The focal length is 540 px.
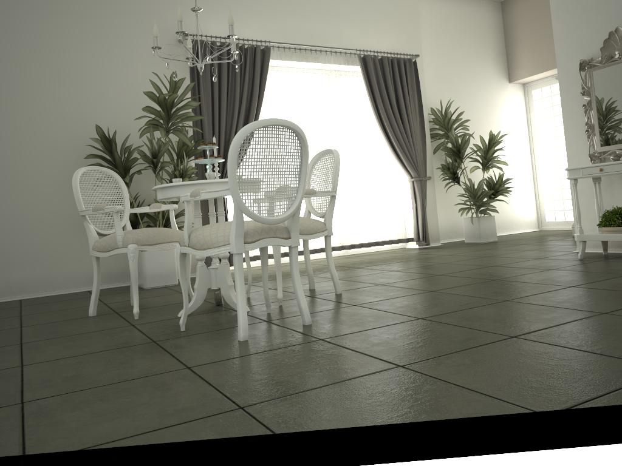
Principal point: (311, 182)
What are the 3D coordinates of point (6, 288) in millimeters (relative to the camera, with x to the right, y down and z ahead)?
(-2848, 994, 5014)

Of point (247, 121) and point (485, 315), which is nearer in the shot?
point (485, 315)

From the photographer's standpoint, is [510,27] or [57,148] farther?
[510,27]

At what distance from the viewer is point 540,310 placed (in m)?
2.70

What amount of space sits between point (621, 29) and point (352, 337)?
4.02 m

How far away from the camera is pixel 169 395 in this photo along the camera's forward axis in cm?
181

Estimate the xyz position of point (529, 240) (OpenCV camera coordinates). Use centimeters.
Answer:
(289, 77, 710)

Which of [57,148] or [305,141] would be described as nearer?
[305,141]

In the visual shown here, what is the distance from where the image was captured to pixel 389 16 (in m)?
7.51

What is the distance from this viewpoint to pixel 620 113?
4778mm

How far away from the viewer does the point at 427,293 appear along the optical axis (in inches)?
138

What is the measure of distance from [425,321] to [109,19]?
474cm

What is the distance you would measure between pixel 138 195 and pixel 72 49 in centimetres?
163

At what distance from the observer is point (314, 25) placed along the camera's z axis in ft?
22.7

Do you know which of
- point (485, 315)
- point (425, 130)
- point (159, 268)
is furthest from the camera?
point (425, 130)

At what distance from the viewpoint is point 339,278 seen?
15.4 feet

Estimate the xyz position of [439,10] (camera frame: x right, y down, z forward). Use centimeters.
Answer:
(201, -269, 838)

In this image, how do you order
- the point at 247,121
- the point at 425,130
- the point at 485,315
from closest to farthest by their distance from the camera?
1. the point at 485,315
2. the point at 247,121
3. the point at 425,130

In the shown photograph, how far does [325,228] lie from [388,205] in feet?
11.2

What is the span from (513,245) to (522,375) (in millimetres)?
5157

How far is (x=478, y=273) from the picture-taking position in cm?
427

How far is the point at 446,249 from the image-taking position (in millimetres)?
6730

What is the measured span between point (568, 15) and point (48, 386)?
5342mm
